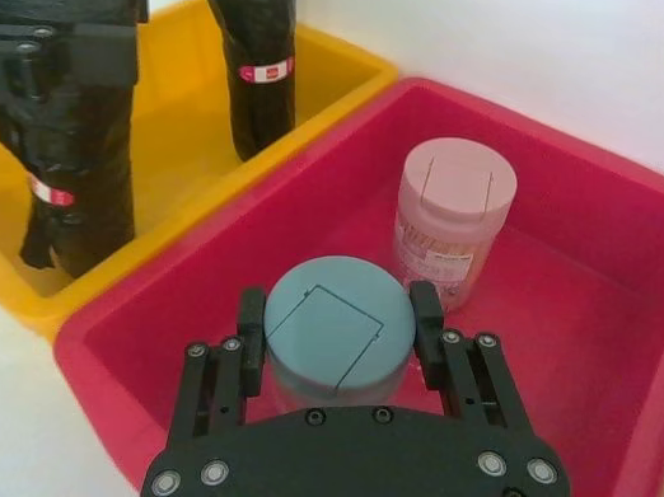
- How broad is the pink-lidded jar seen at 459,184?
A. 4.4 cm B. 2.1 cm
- A
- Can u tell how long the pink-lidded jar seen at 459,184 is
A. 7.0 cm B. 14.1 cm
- A
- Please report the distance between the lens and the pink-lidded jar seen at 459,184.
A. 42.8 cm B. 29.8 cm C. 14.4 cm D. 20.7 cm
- D
